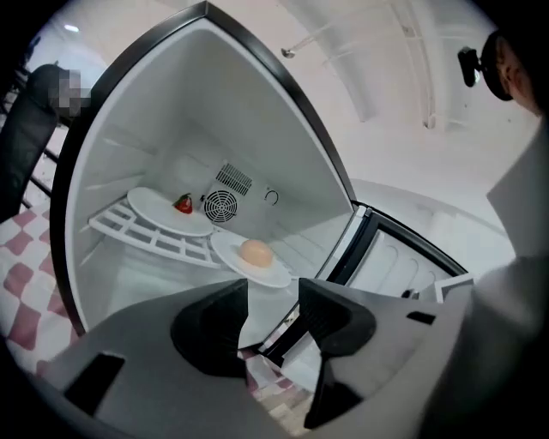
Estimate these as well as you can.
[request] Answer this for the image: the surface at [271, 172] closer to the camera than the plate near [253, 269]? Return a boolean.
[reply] False
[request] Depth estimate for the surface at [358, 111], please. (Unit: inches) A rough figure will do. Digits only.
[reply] 68
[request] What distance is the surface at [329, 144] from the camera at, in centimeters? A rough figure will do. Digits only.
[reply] 15
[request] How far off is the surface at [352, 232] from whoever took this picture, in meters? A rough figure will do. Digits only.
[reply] 0.25
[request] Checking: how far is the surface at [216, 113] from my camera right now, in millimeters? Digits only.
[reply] 153
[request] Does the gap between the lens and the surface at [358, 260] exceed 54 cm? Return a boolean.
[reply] False
